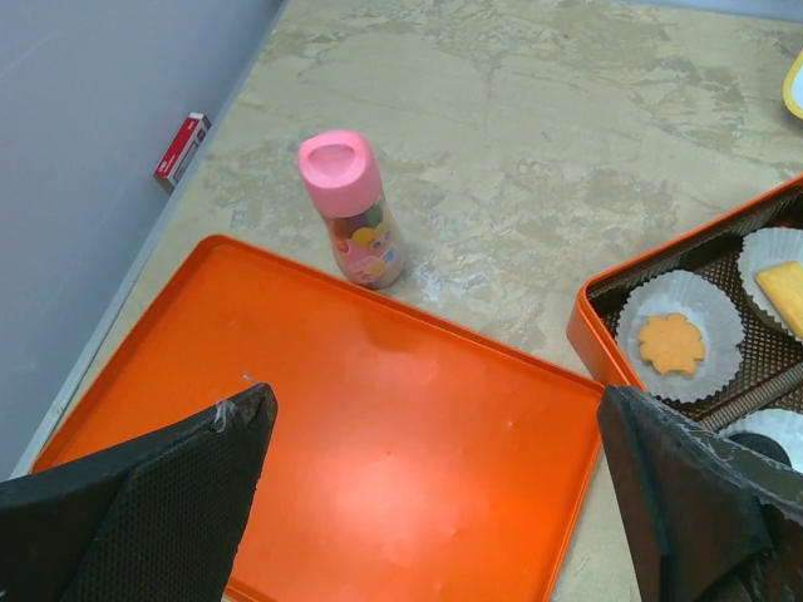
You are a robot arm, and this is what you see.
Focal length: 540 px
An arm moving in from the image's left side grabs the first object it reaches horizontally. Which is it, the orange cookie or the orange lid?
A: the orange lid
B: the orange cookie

A

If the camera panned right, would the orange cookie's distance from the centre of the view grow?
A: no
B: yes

A

